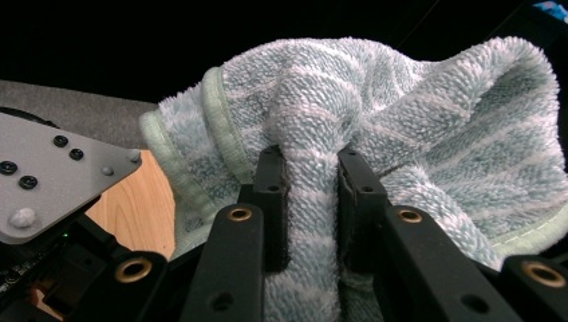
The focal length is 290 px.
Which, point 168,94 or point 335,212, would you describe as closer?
point 335,212

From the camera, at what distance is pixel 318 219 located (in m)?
0.086

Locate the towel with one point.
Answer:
[402,134]

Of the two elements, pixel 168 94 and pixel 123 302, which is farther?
pixel 168 94

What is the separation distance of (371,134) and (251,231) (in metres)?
0.061

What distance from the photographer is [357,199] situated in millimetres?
76

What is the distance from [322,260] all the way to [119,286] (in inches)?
2.04

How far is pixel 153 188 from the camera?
0.351m

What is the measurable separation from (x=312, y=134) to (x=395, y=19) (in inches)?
53.09

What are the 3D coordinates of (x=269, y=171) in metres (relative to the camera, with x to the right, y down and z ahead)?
(-0.004, 0.003, 0.085)

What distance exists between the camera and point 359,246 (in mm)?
80

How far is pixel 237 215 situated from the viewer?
0.236ft

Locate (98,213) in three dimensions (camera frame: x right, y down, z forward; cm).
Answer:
(-19.0, 5.4, 29.8)

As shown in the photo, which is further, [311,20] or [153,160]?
[311,20]

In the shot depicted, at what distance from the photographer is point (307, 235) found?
0.084 metres

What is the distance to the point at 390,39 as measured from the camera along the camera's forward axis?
1.275 m

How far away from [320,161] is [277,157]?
0.014 metres

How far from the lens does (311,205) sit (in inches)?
3.39
